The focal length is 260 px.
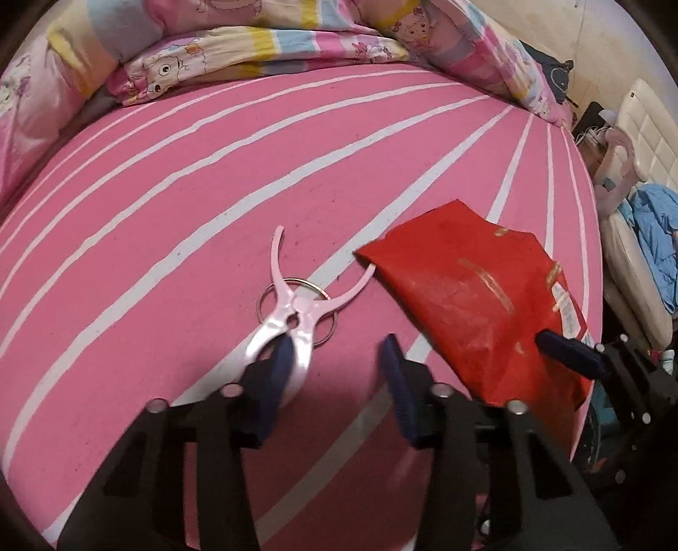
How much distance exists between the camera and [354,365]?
0.118 meters

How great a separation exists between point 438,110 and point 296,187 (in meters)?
0.283

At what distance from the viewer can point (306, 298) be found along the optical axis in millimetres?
131

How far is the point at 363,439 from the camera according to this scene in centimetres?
10.2

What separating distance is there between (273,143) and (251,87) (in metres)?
0.149

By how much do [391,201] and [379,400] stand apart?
5.14 inches

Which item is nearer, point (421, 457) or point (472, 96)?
point (421, 457)

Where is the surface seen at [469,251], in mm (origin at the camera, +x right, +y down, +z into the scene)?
(82, -15, 146)

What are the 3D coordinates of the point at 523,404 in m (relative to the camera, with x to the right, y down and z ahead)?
(0.064, 0.044, 0.065)

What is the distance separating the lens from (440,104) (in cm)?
32.1

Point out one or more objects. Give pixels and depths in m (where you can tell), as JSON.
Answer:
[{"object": "broken pale pink plastic clip", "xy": [293, 314], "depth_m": 0.124}, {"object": "white padded chair", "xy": [648, 140]}, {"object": "rumpled cartoon-print quilt", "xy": [263, 47]}]

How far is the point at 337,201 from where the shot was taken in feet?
0.551

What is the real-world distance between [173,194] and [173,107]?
0.573ft

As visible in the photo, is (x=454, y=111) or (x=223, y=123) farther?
(x=454, y=111)

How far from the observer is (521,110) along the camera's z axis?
1.660 feet

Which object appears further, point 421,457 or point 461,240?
point 461,240

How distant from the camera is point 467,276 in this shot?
131mm

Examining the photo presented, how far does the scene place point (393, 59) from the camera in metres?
0.396
